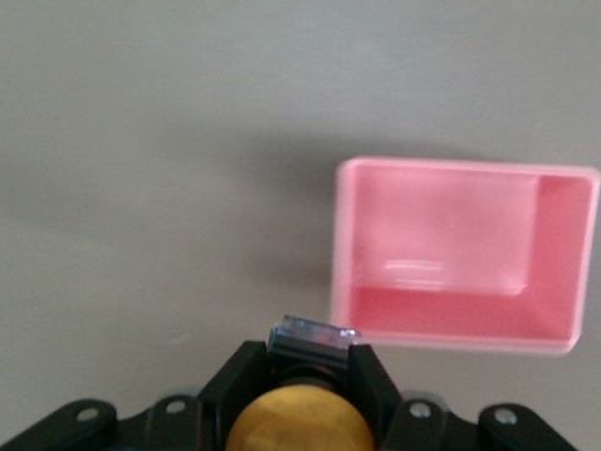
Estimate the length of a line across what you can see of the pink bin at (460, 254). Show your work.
Actual span ≈ 15.0 cm
Edges: (335, 248), (587, 261)
Span in the image = sqrt((587 - 335)^2 + (261 - 248)^2) = 252 px
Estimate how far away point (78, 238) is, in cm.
35.9
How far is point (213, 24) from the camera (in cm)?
33.0
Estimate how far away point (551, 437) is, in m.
0.10
